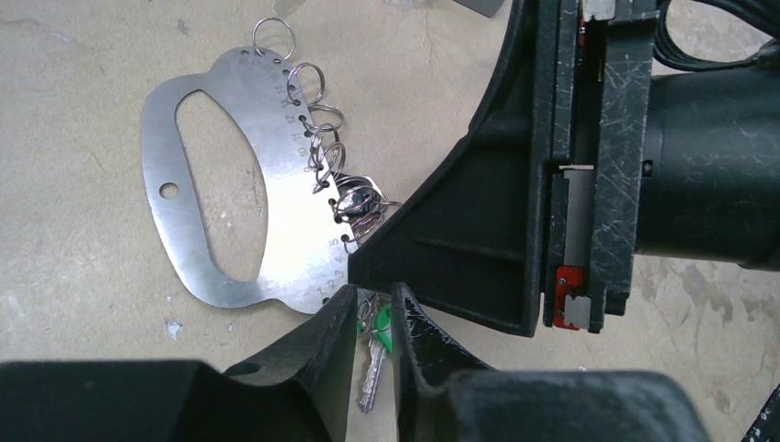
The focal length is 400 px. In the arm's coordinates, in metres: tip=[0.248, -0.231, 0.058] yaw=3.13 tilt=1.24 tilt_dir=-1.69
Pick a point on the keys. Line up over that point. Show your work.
Keys: at (372, 368)
Going straight down, the gripper lands at: (350, 312)
Gap right in the picture ≈ 0.012 m
Gap up in the picture ≈ -0.025 m
Picture right, in the arm's axes = (cos(yaw), sin(yaw)) = (cos(3.13), sin(3.13)) = (-1.000, 0.012)
Picture up, in the arm's axes = (-sin(yaw), cos(yaw)) = (-0.012, -1.000)
Move = gap right * picture right + gap up * picture up = 0.012 * (-1.000, 0.012) + (-0.025) * (-0.012, -1.000) = (-0.012, 0.025) m
Goal = tip + move = (0.248, -0.231) + (-0.012, 0.025) = (0.236, -0.206) m
Length of the move = sqrt((-0.012)^2 + 0.025^2) = 0.028 m
Lined up before the move (within 0.02 m)? 0.028 >= 0.02, so no
